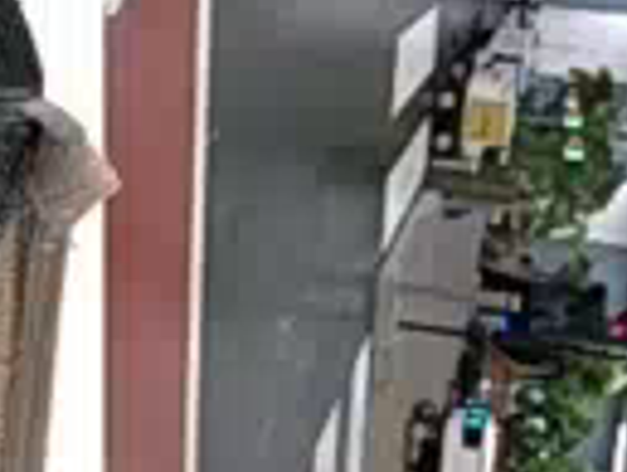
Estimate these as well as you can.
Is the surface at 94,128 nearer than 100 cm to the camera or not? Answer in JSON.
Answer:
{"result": true}
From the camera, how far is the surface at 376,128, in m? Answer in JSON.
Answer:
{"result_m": 6.284}
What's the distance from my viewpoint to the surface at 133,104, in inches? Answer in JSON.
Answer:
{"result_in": 107.5}
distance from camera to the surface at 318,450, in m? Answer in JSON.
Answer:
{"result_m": 5.684}
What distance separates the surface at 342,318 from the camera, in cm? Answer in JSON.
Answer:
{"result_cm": 597.0}
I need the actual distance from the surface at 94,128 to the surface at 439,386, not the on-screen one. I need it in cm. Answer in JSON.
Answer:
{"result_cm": 925.1}
